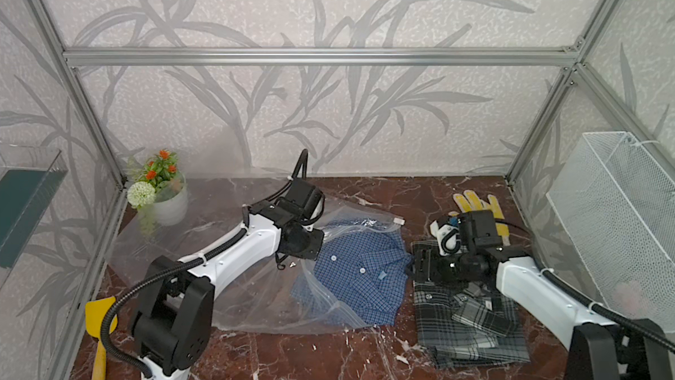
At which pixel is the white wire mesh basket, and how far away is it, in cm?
(662, 250), 62.7 cm
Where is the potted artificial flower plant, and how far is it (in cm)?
(161, 196), 100.7 cm
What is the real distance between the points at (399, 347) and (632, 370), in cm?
46.3
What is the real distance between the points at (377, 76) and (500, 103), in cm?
34.3
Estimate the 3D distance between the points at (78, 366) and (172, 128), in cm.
62.6
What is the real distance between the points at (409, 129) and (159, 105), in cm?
67.7
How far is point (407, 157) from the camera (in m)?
1.229
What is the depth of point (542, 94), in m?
1.065
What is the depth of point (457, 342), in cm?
88.7
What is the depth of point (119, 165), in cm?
119.5
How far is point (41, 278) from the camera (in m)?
0.914
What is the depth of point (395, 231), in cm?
102.5
